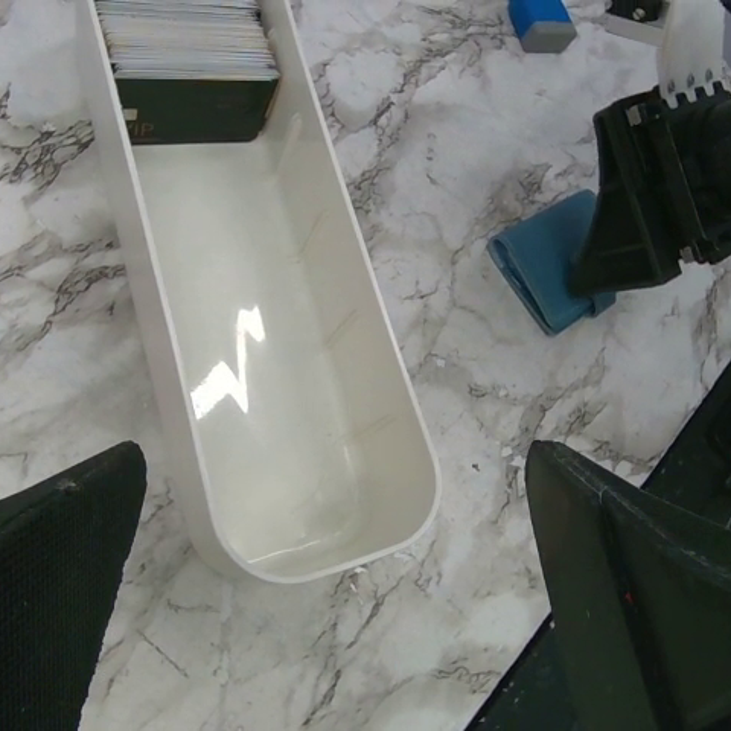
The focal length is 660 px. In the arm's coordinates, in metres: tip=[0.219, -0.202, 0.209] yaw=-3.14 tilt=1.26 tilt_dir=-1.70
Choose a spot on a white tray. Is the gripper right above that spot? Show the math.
White tray: pixel (296, 434)
Spot straight below the gripper: (203, 543)
Gap right in the image ≈ 0.046 m
Gap up in the image ≈ 0.061 m
Image right, in the arm's axes = (cos(yaw), sin(yaw)) = (cos(-3.14), sin(-3.14)) = (-1.000, -0.002)
Image up, in the arm's axes = (-sin(yaw), cos(yaw)) = (0.002, -1.000)
Move = gap right · image right + gap up · image up = 0.046 · (-1.000, -0.002) + 0.061 · (0.002, -1.000) = (-0.046, -0.061) m
Goal = tip + move = (0.219, -0.202) + (-0.046, -0.061) = (0.173, -0.263) m
Distance to move = √((-0.046)² + (-0.061)²) = 0.076 m
Lined up (within 0.02 m)? 0.076 ≥ 0.02, so no
